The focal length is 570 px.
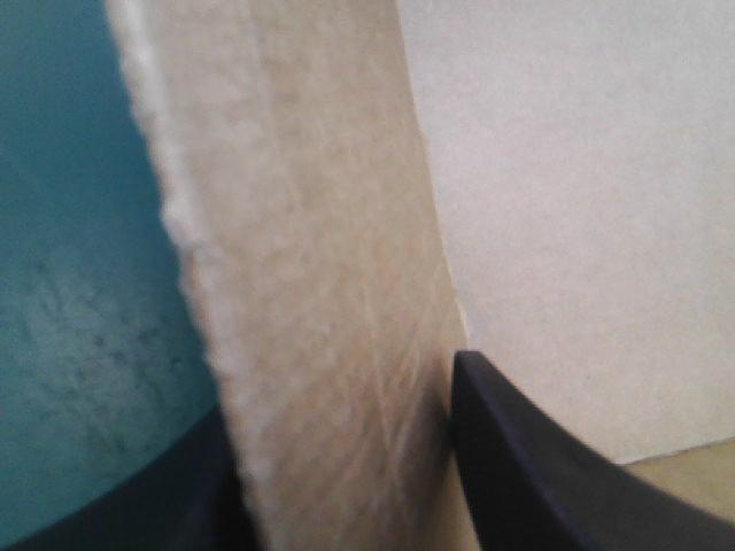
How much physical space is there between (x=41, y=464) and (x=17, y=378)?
1.10 inches

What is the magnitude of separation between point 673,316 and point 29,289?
0.608 feet

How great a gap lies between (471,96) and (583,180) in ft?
0.132

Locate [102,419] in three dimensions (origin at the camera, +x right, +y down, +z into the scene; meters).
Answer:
(-0.076, 0.051, 0.168)

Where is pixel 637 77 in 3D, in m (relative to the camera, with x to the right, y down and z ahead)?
(0.075, -0.047, 0.157)

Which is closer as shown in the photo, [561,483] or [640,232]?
[561,483]

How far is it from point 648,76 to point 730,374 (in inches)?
3.69

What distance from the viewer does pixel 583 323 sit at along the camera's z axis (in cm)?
17.0

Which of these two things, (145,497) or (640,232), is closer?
(145,497)

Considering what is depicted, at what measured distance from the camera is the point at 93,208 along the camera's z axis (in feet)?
0.511

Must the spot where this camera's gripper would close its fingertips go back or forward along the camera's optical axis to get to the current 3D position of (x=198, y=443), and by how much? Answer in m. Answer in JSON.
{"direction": "back", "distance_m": 0.037}

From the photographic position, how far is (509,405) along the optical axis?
92mm

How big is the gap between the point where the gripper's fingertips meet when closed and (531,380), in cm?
7.3

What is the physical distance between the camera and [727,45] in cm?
15.6

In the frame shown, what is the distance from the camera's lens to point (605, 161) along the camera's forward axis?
16.1 cm

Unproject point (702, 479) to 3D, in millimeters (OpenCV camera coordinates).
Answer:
(100, 69, 170)

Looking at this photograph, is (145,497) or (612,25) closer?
(145,497)

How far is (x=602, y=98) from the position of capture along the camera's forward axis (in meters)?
0.158

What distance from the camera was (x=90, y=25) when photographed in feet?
0.481

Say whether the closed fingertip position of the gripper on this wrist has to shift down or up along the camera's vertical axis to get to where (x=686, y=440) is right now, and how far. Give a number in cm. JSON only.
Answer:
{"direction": "down", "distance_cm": 2.9}

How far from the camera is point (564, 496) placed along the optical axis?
6.8 cm

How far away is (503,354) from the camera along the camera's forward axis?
171 millimetres

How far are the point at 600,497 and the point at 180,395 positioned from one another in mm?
130

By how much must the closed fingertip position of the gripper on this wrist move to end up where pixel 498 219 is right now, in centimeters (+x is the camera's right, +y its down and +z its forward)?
(3.7, -3.9, 4.3)

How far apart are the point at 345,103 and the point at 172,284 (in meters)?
0.083
